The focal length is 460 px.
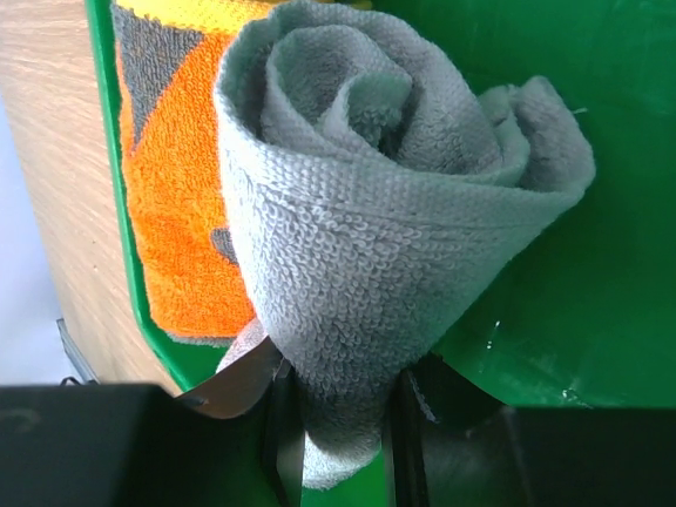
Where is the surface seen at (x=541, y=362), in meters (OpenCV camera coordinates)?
(0.060, 0.032, 0.133)

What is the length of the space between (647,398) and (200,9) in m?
0.146

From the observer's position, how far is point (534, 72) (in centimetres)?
11.4

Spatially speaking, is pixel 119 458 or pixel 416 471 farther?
pixel 416 471

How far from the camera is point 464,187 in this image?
69 mm

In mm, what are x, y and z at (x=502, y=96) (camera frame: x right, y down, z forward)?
(39, -37, 107)

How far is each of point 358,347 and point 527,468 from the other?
5.9 cm

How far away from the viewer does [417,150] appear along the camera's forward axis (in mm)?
93

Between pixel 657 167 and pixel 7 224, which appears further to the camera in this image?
pixel 7 224

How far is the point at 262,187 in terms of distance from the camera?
0.243ft

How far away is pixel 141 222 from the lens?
16.3cm

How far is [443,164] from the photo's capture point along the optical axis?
0.092m

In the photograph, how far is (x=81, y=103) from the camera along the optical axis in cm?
41.7

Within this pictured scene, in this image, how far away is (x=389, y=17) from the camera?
100 millimetres

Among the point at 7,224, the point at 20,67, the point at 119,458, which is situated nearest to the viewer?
the point at 119,458

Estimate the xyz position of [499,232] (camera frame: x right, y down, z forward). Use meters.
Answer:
(0.027, -0.003, 0.075)

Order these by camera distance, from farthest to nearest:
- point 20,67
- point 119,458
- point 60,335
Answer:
point 60,335 → point 20,67 → point 119,458

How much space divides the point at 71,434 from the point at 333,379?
0.069m

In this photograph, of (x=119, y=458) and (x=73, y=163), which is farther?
(x=73, y=163)

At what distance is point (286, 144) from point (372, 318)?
0.035m

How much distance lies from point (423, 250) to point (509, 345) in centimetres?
8.2

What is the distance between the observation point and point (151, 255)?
17.0 centimetres

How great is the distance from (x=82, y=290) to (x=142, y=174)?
58.3cm
